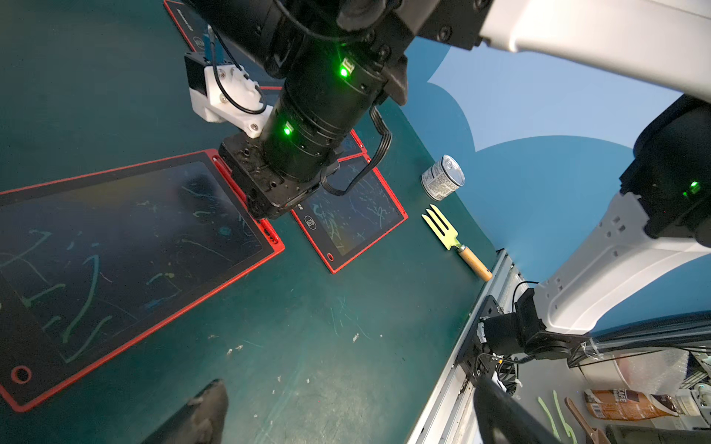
Q1. How wide do my fingers need to spread to hold the can at x=443, y=178? A rough figure will do. Answer in a sentence.
A1. From the image, the width of the can at x=443, y=178 is estimated at 9 cm.

Q2. Please tell me whether the tablet at x=122, y=244 or the wooden handle at x=467, y=255 is farther from the camera. Answer in a sentence.
A2. Comparing the wooden handle at x=467, y=255 and the tablet at x=122, y=244, the more distant object is the wooden handle.

Q3. What's the camera depth reading for the can at x=443, y=178? A rough figure will do. Answer in a sentence.
A3. The estimated depth of the can at x=443, y=178 from the camera is 51 cm.

